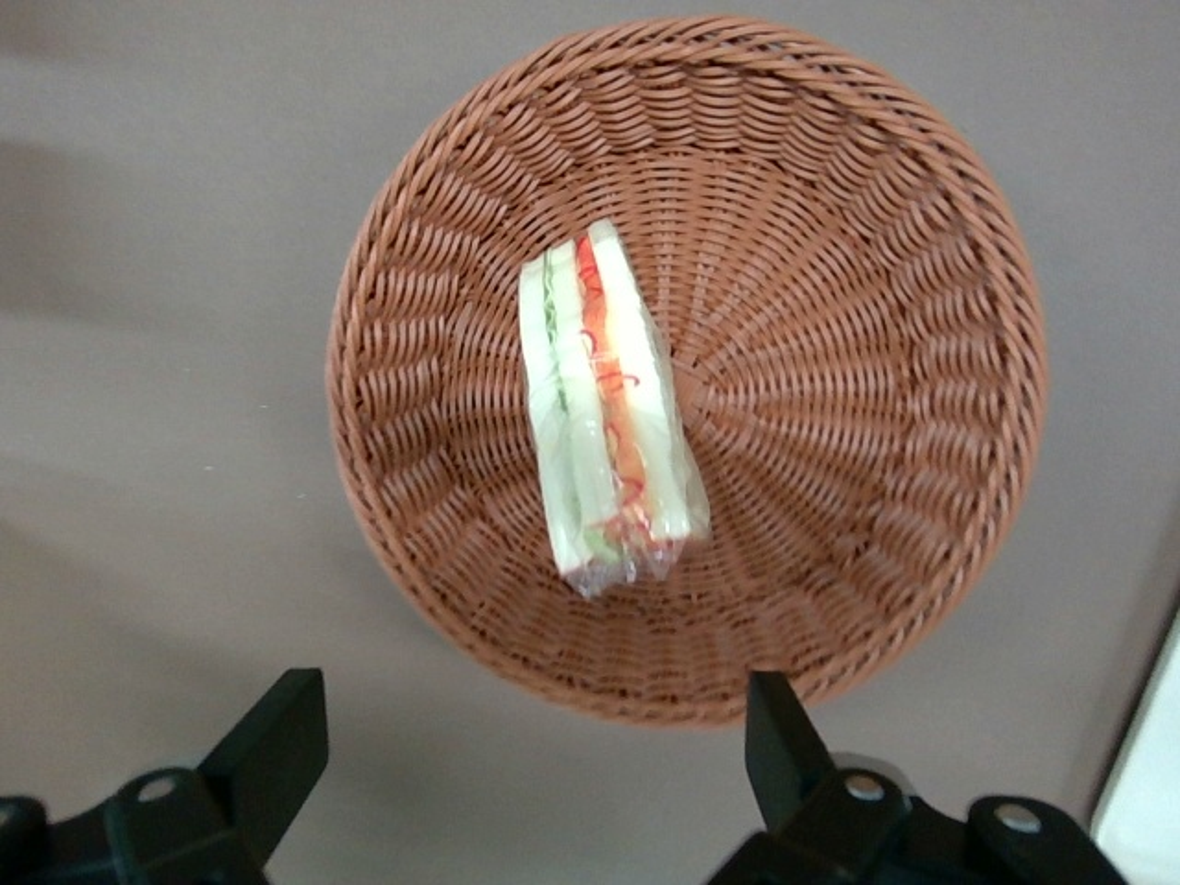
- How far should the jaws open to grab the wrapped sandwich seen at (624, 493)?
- Around 52 millimetres across.
